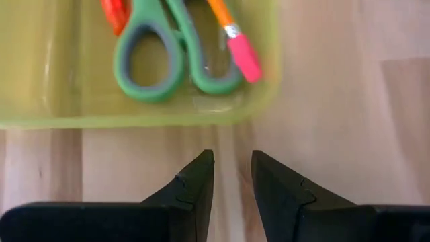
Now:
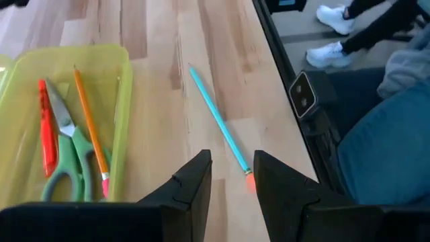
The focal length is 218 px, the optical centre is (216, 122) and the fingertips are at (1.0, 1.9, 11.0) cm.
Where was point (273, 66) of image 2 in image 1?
out of view
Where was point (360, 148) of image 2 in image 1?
out of view
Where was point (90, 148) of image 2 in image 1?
out of view
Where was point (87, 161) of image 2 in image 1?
[186, 8]
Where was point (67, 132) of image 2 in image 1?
out of view
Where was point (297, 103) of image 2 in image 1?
out of view
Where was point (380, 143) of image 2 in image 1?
out of view
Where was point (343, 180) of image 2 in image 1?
out of view
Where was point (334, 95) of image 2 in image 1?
out of view
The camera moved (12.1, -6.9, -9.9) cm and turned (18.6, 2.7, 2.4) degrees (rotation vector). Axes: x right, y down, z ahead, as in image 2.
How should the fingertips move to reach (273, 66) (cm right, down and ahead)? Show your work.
Same point in image 1: out of view, so can't triangulate
Depth by eye ≈ 32.2 cm
Right of the camera = (x - centre x) × depth / focal length = (273 - 216) × 32.2 / 218 = 8.4 cm
Down from the camera = (y - centre y) × depth / focal length = (66 - 122) × 32.2 / 218 = -8.3 cm
From the fingertips = (right, down, depth) - fingertips = (8.4, -8.3, 32.2) - (1.0, 1.9, 11.0) = (7.4, -10.2, 21.2) cm
Would closing now pinch that exact spot? no
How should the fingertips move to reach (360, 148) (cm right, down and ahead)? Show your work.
Same point in image 1: out of view, so can't triangulate
Depth by eye ≈ 25.0 cm
Right of the camera ≈ 16.7 cm
Down from the camera ≈ 3.0 cm
From the fingertips = (right, down, depth) - fingertips = (16.7, 3.0, 25.0) - (1.0, 1.9, 11.0) = (15.7, 1.1, 14.0) cm
Would closing now pinch that exact spot? no
